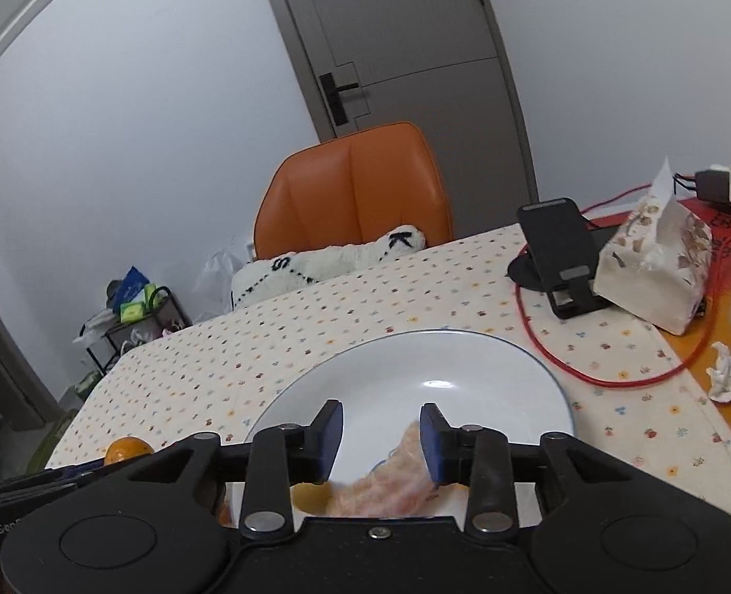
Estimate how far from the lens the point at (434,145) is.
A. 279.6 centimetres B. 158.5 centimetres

B. 158.5 centimetres

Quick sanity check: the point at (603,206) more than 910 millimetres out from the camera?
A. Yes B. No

B. No

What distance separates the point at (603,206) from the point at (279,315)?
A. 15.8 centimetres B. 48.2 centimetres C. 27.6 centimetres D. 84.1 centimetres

B. 48.2 centimetres

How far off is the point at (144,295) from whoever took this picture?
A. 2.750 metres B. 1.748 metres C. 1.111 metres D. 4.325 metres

B. 1.748 metres

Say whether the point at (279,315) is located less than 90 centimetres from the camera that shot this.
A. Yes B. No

A. Yes

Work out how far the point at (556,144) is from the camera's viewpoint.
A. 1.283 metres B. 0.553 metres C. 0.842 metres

A. 1.283 metres

